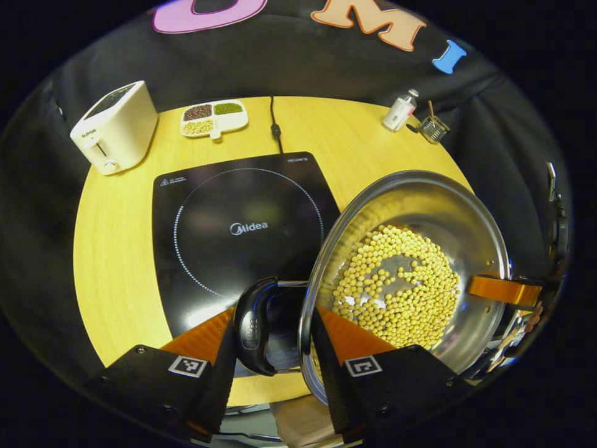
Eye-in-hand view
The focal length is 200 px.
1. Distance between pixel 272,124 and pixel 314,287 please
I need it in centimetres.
My estimate is 42.1 cm.
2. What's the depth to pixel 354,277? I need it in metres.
I'd say 0.189 m.
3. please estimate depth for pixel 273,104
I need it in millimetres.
Somewhere near 438 mm.
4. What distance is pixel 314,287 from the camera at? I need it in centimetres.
Close to 12.0 cm.
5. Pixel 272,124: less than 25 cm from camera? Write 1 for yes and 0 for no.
0
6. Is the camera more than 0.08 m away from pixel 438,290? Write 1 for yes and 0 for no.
1
